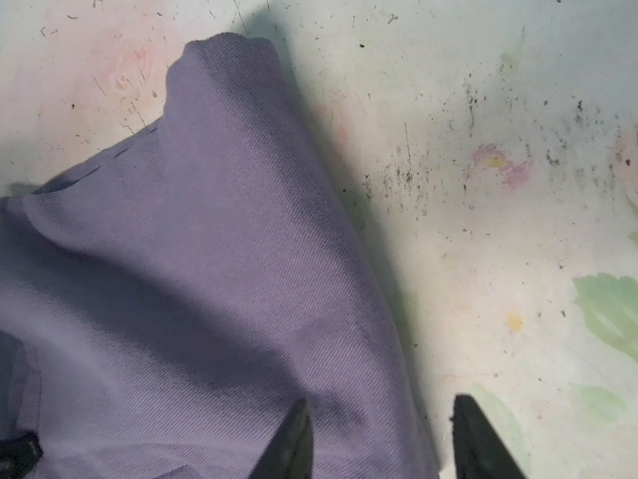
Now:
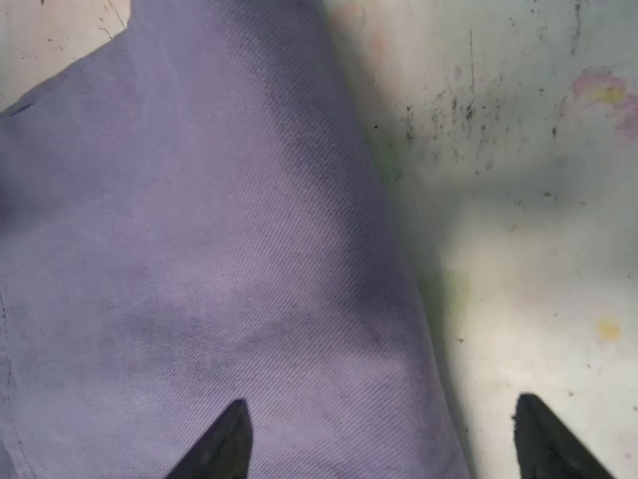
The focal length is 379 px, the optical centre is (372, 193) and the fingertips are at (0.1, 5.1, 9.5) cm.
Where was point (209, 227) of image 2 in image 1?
[239, 268]
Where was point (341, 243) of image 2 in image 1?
[337, 268]
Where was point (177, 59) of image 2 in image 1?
[201, 151]
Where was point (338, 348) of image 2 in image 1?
[341, 344]
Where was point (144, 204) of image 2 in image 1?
[169, 261]
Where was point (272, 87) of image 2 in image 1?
[281, 166]
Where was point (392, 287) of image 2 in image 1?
[375, 298]
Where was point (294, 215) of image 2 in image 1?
[301, 252]
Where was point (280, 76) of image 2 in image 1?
[286, 158]
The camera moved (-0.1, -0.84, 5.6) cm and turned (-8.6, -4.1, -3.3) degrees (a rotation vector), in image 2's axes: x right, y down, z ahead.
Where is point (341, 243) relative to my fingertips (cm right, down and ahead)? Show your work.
Same point in image 1: (337, 268)
Lens distortion: small, but non-square pixels can throw off triangulation
Depth ≈ 12.4 cm
Right of the camera = (x − centre x) × depth / focal length = (341 − 372) × 12.4 / 379 = -1.0 cm
Down from the camera = (y − centre y) × depth / focal length = (243 − 193) × 12.4 / 379 = 1.6 cm
Offset = (right, down, depth) − fingertips = (-1.0, 1.6, 12.4) − (0.1, 5.1, 9.5) = (-1.1, -3.5, 2.9) cm
Between the fingers? no
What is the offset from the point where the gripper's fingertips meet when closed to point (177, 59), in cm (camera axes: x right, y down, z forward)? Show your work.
Same point in image 1: (201, 151)
Lens distortion: small
Corrected for the turn = (201, 151) rotated by (8.6, 4.1, 3.3) degrees = (232, 85)
Parallax in x = 232 − 177 = 55 px
Pixels from centre = 232 − 372 = -140 px
Depth = (focal length × move right − pixels from centre × move ahead) / parallax = (379 × (-0.1) − (-140) × 5.6) / 55 = (-37.9 − (-784)) / 55 = 746.1 / 55 = 13.6 cm
Right of the camera ≈ -7.0 cm
Down from the camera ≈ -4.5 cm
Offset = (right, down, depth) − fingertips = (-7.0, -4.5, 13.6) − (0.1, 5.1, 9.5) = (-7.1, -9.6, 4.1) cm
Between the fingers? no
